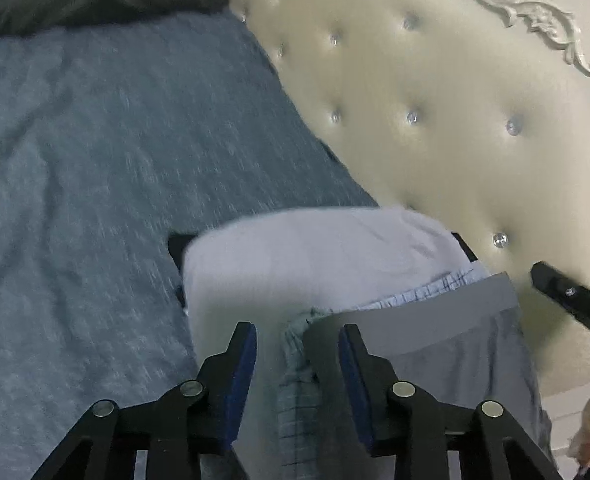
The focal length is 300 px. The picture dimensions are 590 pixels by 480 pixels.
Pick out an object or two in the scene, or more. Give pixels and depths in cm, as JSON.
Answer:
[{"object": "cream tufted headboard", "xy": [443, 87], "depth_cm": 32.6}, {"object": "pale lilac garment", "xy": [295, 255], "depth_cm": 20.5}, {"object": "blue-grey blanket", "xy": [49, 186], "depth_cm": 25.1}]

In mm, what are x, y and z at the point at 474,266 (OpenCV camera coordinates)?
(147, 20, 223)

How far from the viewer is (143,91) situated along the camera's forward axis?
0.377 m

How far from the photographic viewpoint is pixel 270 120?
1.491 ft

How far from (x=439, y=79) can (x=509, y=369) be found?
34.1 cm

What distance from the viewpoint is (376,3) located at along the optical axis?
1.158 ft

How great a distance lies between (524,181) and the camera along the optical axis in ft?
0.911

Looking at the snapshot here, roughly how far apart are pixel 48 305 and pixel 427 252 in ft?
1.060

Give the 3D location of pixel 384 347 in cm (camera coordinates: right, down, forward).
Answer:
(4.8, 5.7, 15.2)

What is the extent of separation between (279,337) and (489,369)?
0.140 m

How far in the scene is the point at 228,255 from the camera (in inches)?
8.32

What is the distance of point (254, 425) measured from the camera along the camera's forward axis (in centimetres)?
14.6

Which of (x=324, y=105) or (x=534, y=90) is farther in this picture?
(x=324, y=105)

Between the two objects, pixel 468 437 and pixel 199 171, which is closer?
pixel 468 437

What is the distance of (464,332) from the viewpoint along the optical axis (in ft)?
0.559

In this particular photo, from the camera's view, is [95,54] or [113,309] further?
[95,54]

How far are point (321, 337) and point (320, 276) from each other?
0.164ft

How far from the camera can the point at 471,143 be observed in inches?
12.55
